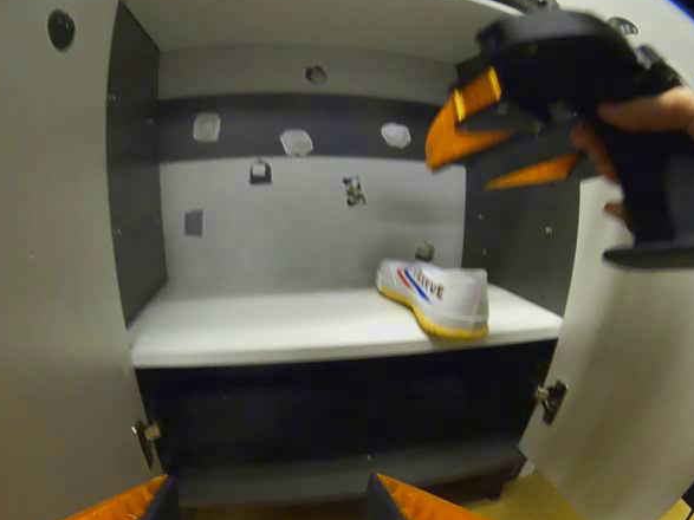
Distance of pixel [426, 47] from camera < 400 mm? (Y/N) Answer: N
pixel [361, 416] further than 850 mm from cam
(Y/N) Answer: N
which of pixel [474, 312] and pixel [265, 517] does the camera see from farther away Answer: Pixel [265, 517] is the farther one.
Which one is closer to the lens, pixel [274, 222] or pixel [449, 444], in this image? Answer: Should be pixel [449, 444].
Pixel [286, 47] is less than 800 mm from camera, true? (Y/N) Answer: Y
